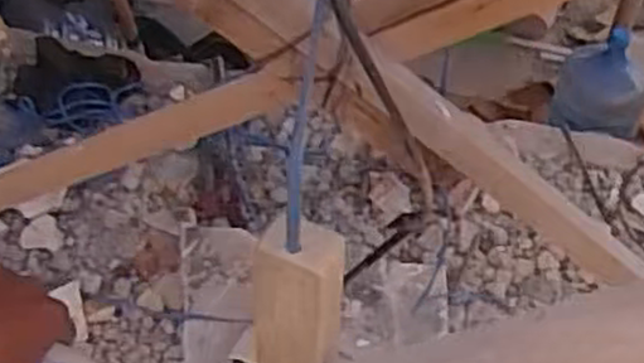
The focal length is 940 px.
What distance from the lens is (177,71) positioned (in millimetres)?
2146

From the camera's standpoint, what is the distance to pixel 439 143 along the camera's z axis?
43.92 inches

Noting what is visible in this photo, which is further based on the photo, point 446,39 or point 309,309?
point 446,39

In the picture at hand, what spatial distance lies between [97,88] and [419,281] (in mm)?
805

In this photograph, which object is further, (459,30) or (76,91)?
(76,91)

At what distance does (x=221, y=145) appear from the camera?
79.32 inches

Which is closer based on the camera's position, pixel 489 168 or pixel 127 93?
pixel 489 168

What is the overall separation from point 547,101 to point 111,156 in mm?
1554

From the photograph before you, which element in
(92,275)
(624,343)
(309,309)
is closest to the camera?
(624,343)

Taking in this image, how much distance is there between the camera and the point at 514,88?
109.16 inches

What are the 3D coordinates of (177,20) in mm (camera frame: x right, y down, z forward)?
(-395, -439, 2582)

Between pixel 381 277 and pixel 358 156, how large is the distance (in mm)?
338

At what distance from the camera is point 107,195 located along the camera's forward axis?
1.91 meters

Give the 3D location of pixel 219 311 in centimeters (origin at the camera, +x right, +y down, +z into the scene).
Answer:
(-18.5, 23.7, 172.1)

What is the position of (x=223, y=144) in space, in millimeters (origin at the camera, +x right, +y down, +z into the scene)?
(-210, -80, 2022)

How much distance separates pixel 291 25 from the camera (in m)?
1.04

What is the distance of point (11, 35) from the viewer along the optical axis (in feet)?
6.79

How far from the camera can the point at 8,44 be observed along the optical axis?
2039 millimetres

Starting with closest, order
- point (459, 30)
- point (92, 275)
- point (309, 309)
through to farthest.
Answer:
point (309, 309)
point (459, 30)
point (92, 275)

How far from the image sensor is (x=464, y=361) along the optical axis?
63.4 centimetres

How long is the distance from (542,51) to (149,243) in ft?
4.88

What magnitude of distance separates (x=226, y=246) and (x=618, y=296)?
1255 mm

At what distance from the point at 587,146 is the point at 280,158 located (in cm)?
72.3
